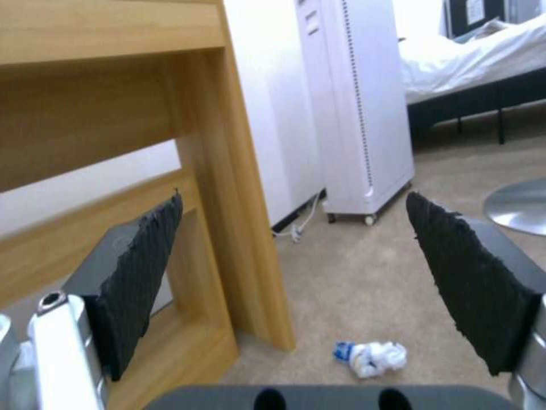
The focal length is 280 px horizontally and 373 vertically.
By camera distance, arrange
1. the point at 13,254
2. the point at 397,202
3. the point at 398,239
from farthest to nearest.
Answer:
the point at 397,202 > the point at 398,239 > the point at 13,254

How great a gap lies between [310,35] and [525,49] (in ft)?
4.523

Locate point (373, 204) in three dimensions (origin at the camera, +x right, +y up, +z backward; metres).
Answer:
(0.483, -0.010, -1.332)

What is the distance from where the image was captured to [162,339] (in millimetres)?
892

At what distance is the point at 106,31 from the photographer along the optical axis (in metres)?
0.485

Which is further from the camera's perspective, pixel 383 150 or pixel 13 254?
pixel 383 150

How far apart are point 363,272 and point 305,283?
0.227m

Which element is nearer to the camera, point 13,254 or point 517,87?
point 13,254

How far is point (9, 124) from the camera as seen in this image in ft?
1.989

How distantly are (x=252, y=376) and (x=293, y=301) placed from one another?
11.77 inches

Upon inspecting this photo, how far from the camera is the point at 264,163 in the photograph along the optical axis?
1626mm

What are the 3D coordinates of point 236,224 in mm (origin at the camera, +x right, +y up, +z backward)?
(-111, -49, -799)

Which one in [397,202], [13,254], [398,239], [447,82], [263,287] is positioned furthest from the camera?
[447,82]

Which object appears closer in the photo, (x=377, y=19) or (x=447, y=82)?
(x=377, y=19)

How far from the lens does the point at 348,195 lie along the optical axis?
4.551 feet

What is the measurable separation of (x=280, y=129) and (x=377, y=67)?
0.627 metres

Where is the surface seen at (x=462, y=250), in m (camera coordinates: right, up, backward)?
(0.062, -0.012, -0.090)

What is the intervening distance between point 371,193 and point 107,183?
1.150 metres

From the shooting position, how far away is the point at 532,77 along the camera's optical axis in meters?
1.689

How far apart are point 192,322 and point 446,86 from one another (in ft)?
6.656

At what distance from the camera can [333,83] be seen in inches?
50.67

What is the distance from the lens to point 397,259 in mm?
1035

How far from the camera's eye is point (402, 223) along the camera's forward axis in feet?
4.185
